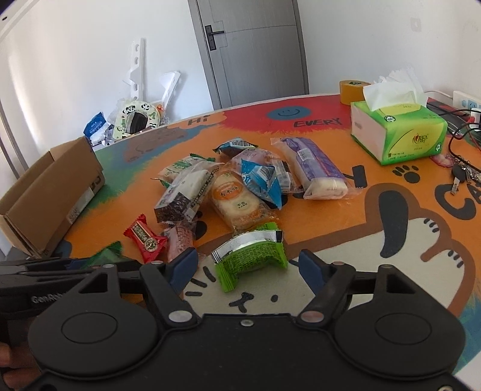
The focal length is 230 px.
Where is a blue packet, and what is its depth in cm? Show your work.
Pixel: (259, 178)
Edges: (255, 195), (272, 166)
Size in the image = √((272 - 255)² + (195 - 166)²) = 34 px
Physical size ≈ 3.3 cm
Distance = focal length × physical size / size in the image = 230 × 3.3 / 34 = 22.3 cm
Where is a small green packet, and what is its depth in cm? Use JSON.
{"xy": [252, 250], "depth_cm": 16.5}
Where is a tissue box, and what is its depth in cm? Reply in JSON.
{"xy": [398, 133], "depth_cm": 21.9}
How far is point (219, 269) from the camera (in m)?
0.172
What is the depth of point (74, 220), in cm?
28.6
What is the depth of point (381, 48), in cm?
68.0
